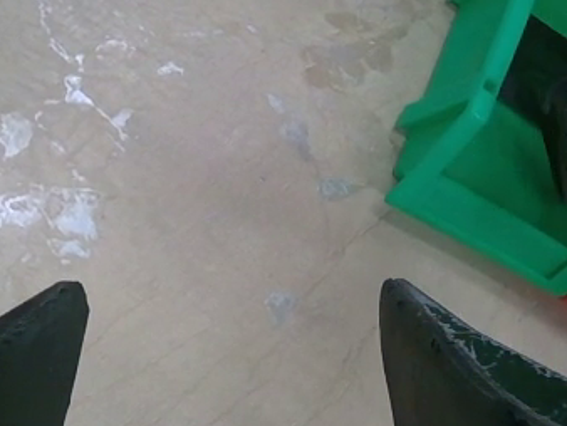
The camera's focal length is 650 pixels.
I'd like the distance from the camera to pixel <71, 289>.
5.4 inches

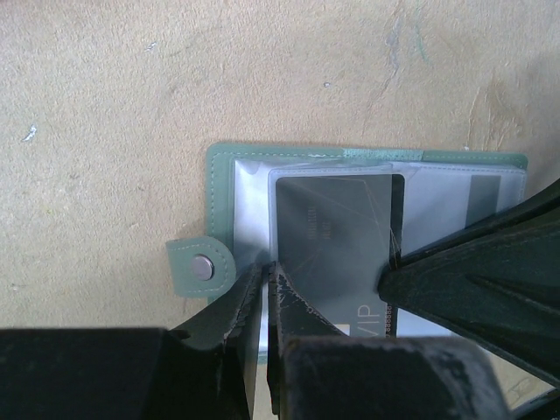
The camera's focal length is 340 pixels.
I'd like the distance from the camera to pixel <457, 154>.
6.6 inches

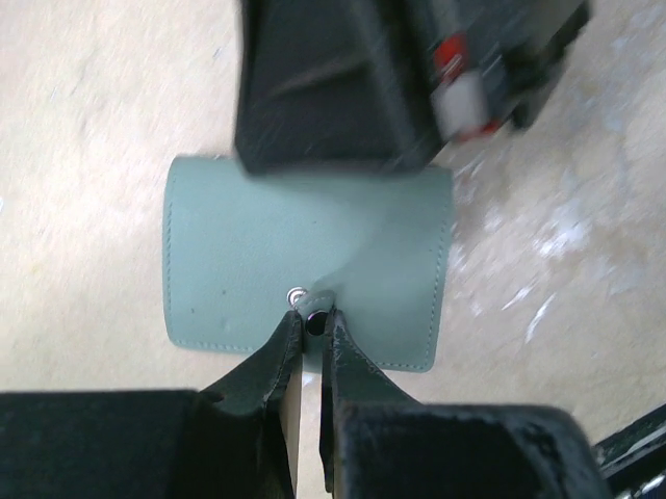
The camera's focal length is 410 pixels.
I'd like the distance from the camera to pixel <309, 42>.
3.6 inches

